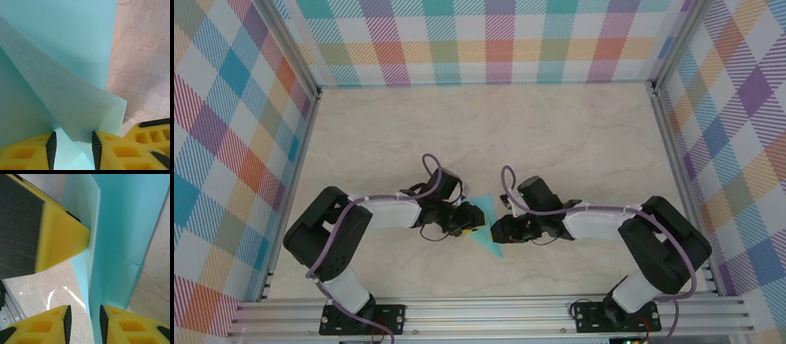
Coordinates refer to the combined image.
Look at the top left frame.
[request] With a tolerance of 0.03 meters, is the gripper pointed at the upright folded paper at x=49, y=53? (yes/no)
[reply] no
